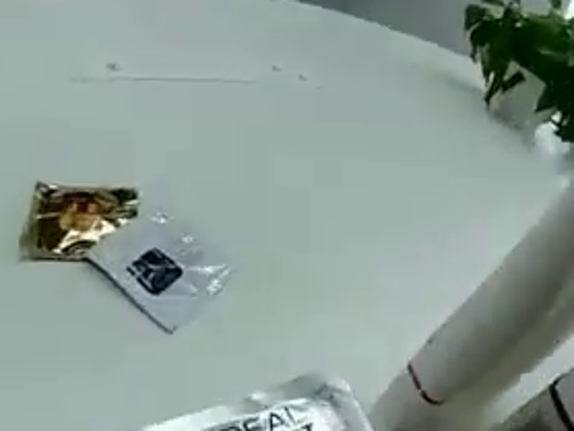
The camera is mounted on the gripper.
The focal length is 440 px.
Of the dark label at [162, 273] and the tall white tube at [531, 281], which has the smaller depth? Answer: The tall white tube
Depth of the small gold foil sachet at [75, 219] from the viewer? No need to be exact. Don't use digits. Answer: Twenty-two centimetres
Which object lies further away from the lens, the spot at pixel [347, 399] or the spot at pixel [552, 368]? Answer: The spot at pixel [552, 368]
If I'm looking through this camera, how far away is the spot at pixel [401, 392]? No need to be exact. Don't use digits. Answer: Nineteen centimetres
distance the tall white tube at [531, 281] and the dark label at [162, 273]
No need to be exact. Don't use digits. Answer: Seventeen centimetres
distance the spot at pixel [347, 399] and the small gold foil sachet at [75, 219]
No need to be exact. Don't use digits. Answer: Seventeen centimetres
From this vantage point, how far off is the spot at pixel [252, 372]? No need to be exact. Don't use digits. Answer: Nineteen centimetres
